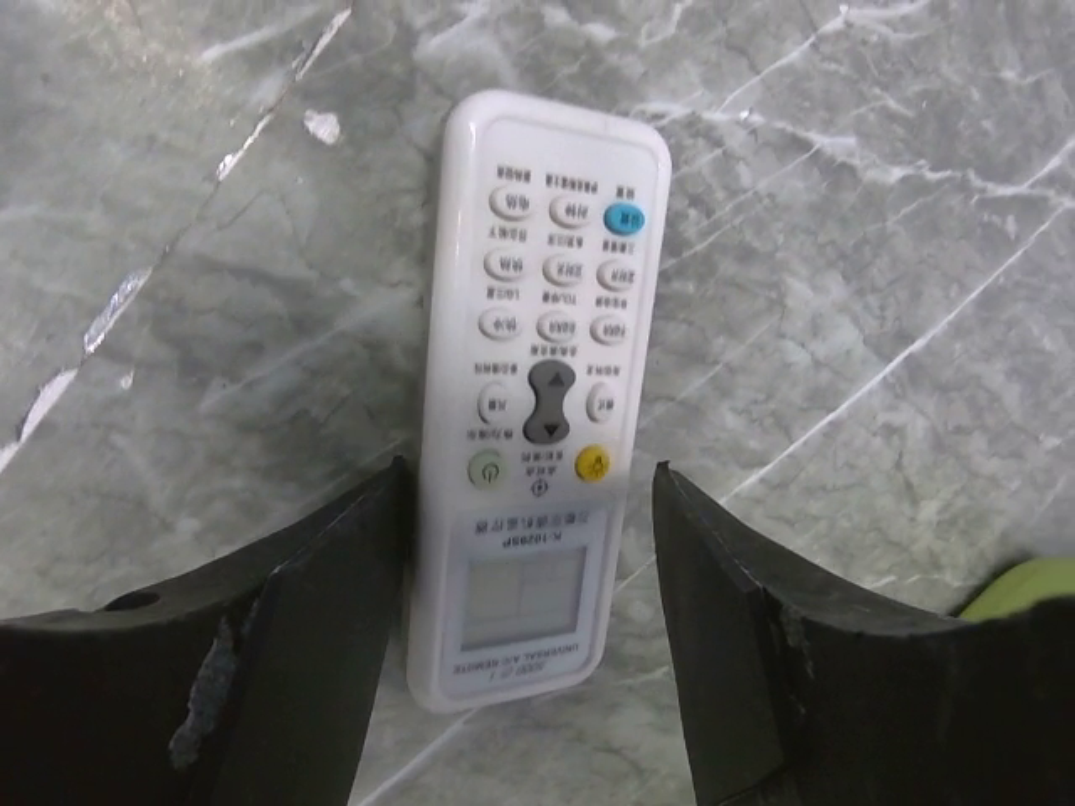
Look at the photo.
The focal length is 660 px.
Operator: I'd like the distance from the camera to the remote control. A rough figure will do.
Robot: 13 cm.
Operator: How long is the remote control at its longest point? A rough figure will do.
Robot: 13 cm.
